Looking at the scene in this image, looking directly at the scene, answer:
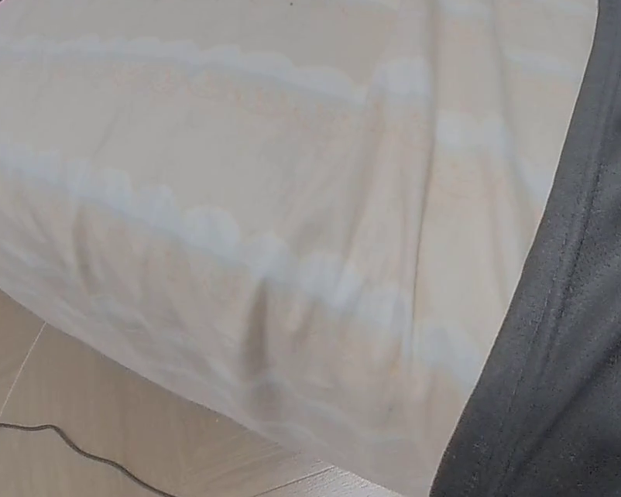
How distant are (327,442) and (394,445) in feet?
0.208

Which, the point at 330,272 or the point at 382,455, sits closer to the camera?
the point at 330,272

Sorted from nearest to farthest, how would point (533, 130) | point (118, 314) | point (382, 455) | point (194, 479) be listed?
point (533, 130)
point (382, 455)
point (118, 314)
point (194, 479)

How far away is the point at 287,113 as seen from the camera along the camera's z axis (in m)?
0.164

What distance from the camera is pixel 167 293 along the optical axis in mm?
173

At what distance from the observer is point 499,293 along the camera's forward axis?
108 millimetres

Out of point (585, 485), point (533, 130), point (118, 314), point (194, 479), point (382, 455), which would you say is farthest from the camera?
point (194, 479)

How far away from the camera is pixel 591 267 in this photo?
0.343 feet

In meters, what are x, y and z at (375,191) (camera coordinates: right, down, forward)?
(0.020, -0.019, 0.133)

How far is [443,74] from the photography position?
156mm

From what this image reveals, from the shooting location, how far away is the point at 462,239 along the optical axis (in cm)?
11.9

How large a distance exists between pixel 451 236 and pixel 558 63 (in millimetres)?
117

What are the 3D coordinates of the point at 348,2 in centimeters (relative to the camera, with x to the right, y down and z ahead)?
(1.2, -12.9, 20.8)

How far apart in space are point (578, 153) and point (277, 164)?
10.6cm

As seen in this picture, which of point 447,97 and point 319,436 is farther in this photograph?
point 319,436

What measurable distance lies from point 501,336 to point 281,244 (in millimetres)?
76

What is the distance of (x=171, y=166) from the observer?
0.167 meters

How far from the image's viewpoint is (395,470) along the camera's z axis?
0.591ft

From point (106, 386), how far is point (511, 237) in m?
0.659

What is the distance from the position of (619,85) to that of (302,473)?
517 millimetres

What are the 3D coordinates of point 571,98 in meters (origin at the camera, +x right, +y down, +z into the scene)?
(0.102, -0.070, 0.147)

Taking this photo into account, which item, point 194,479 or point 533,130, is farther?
point 194,479

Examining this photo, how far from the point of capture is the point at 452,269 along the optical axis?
0.116m
